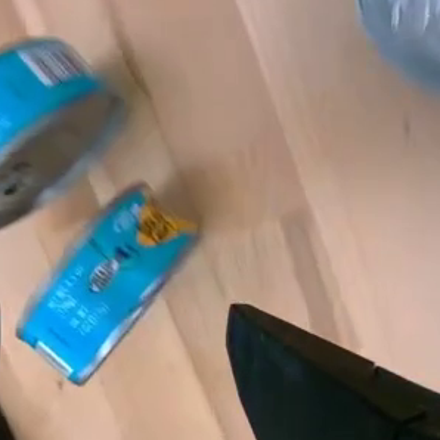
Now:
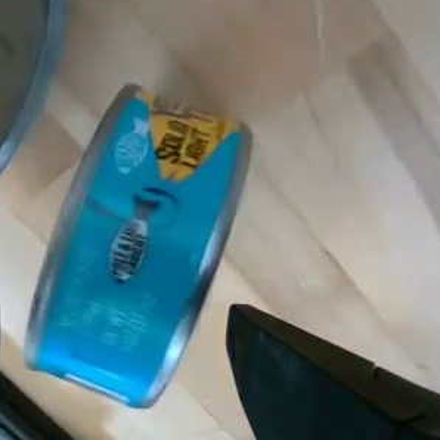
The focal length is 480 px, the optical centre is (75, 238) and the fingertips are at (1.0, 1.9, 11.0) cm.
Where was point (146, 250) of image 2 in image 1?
[113, 278]
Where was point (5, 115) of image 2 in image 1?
[59, 171]
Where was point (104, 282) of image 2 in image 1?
[82, 288]
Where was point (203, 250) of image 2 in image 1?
[145, 288]
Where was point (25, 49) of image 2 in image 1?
[87, 135]
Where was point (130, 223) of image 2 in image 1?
[109, 260]
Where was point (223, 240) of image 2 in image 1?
[158, 287]
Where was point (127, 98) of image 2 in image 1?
[135, 189]
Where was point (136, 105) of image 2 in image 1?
[138, 195]
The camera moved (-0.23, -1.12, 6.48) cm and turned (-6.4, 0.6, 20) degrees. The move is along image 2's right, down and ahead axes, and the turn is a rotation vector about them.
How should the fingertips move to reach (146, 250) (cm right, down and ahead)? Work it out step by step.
Match in image 1: (113, 278)
Lens distortion: small
Corrected for the turn = (113, 278) rotated by (6.4, -0.6, -20) degrees = (110, 211)
Parallax in y = 211 − 250 = -39 px
Pixels from centre = 211 − 238 = -27 px
Depth = (focal length × move down − pixels from centre × move ahead) ÷ parallax = (480 × (-1.12) − (-27) × 6.48) ÷ (-39) = (-537.6 − (-174.96)) ÷ (-39) = -362.64 ÷ (-39) = 9.3 cm
Right of the camera = (x − centre x) × depth ÷ focal length = (146 − 75) × 9.3 ÷ 480 = 1.4 cm
Down from the camera = (y − centre y) × depth ÷ focal length = (250 − 238) × 9.3 ÷ 480 = 0.2 cm
Offset = (right, down, depth) − fingertips = (1.4, 0.2, 9.3) − (1.0, 1.9, 11.0) = (0.4, -1.7, -1.7) cm
If I closed now, would that point be between the fingertips? no
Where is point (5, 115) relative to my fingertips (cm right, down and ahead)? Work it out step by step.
Match in image 1: (59, 171)
Lens distortion: small
Corrected for the turn = (59, 171) rotated by (6.4, -0.6, -20) degrees = (22, 127)
Parallax in x = 22 − 5 = 17 px
Pixels from centre = 22 − 75 = -53 px
Depth = (focal length × move right − pixels from centre × move ahead) ÷ parallax = (480 × (-0.23) − (-53) × 6.48) ÷ 17 = (-110.4 − (-343.44)) ÷ 17 = 233.04 ÷ 17 = 13.7 cm
Right of the camera = (x − centre x) × depth ÷ focal length = (5 − 75) × 13.7 ÷ 480 = -2.0 cm
Down from the camera = (y − centre y) × depth ÷ focal length = (115 − 238) × 13.7 ÷ 480 = -3.5 cm
Offset = (right, down, depth) − fingertips = (-2.0, -3.5, 13.7) − (1.0, 1.9, 11.0) = (-3.0, -5.4, 2.7) cm
If I closed now, would that point be between the fingertips? no
